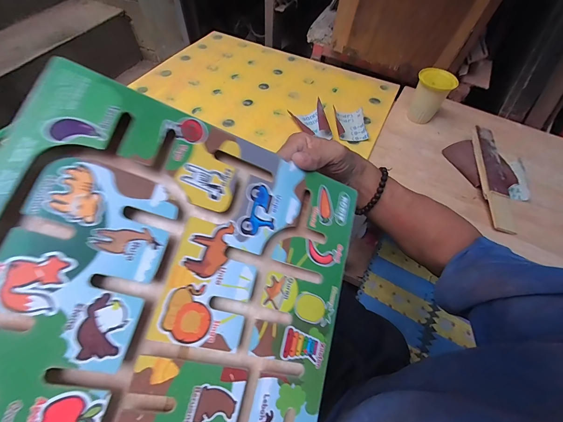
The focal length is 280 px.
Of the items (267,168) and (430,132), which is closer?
(267,168)

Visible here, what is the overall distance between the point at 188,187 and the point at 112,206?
0.059 m

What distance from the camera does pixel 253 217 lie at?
0.258 metres

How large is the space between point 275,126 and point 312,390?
507 millimetres

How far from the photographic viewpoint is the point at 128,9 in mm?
1252

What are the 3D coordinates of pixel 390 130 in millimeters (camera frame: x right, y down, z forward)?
(251, -184, 633)

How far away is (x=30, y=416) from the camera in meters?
0.175

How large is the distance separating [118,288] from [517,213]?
25.38 inches

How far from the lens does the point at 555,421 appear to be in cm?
17.8

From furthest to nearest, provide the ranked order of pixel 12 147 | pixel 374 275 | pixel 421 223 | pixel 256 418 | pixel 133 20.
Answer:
pixel 133 20
pixel 374 275
pixel 421 223
pixel 256 418
pixel 12 147

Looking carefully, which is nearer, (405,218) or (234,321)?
(234,321)

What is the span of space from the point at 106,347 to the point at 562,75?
2.853ft

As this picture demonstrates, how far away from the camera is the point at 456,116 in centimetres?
69.0

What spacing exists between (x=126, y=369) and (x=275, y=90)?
2.176 ft

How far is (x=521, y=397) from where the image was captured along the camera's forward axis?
0.676ft

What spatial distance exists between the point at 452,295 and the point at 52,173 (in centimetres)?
44.1

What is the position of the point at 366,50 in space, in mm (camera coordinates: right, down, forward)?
(215, -409, 703)

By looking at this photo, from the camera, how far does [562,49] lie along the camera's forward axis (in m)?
0.525

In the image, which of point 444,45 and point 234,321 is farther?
point 444,45

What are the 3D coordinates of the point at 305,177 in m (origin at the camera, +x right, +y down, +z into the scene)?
(0.026, -0.035, 0.289)

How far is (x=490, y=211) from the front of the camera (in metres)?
0.507

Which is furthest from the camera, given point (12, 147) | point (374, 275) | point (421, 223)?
point (374, 275)

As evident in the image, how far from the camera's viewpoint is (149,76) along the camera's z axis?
720 millimetres
